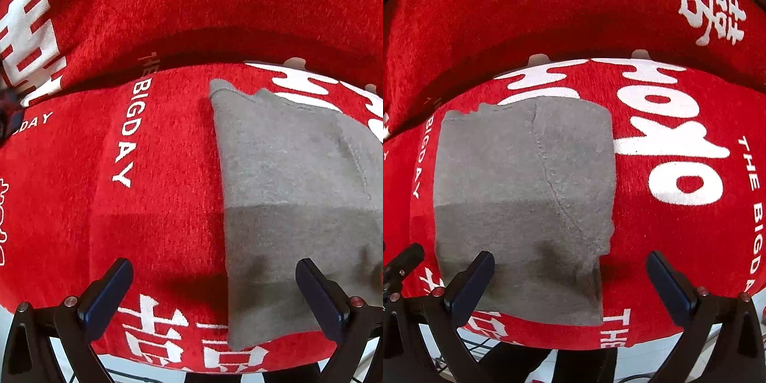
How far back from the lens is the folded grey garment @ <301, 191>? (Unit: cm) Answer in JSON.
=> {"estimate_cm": 16.1}
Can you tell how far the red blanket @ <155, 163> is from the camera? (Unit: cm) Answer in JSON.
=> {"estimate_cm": 25.3}
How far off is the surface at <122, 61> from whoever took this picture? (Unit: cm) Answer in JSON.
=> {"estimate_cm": 27.3}
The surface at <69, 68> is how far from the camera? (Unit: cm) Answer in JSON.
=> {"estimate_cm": 26.9}
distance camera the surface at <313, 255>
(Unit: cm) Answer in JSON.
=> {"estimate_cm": 15.0}
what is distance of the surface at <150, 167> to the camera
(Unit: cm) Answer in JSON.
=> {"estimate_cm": 25.2}
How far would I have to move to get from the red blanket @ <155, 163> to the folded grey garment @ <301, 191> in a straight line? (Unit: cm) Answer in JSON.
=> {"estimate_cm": 17.7}
